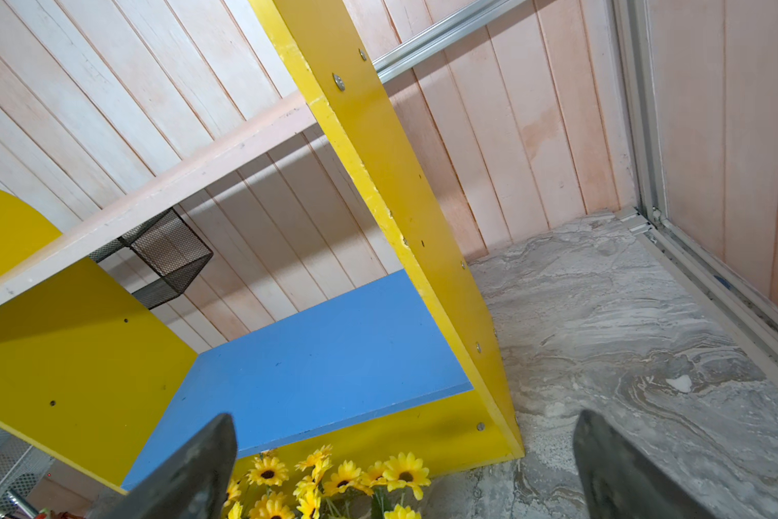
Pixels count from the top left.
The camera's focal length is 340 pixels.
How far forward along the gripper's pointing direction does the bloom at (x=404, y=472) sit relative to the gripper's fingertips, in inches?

approx. 4.4 in

